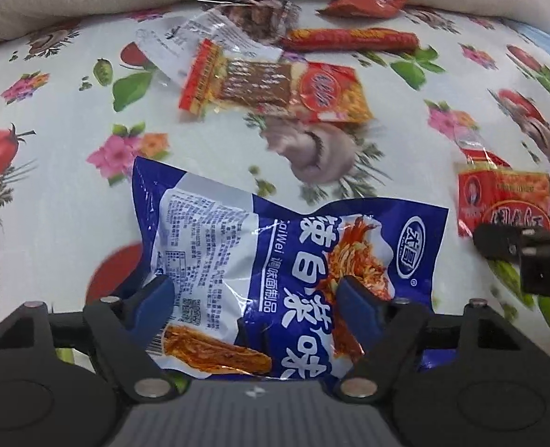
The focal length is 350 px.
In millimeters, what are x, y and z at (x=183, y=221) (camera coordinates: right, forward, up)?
(-41, 156, 1)

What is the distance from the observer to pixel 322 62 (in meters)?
0.294

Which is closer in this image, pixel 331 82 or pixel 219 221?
pixel 219 221

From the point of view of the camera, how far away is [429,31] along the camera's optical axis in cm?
37.0

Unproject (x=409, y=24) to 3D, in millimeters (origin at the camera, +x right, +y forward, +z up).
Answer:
(177, 373, 251)

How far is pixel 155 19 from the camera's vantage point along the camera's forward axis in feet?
1.078

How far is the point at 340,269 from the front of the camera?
0.506 feet

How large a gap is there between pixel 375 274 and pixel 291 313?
47mm

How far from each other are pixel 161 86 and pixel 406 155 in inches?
7.70

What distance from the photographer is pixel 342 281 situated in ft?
0.444

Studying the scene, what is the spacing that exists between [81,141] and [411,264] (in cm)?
22.5

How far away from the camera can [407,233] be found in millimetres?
166

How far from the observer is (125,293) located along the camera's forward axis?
152mm

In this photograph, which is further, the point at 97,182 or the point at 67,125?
the point at 67,125

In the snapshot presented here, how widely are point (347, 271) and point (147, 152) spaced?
14.6 cm

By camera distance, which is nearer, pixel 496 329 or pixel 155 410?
pixel 155 410

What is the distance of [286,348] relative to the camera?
137 millimetres

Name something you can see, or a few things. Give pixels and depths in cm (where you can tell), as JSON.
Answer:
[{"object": "clear crinkled wrapper", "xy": [211, 31]}, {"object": "small red pouch", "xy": [365, 3], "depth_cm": 35.8}, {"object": "jerky strip packet", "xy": [271, 84], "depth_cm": 25.8}, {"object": "blue snack bag", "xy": [285, 264], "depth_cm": 14.8}, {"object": "flowered bedsheet", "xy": [47, 190], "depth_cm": 19.0}, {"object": "long red sausage stick", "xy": [351, 40], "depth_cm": 30.0}]
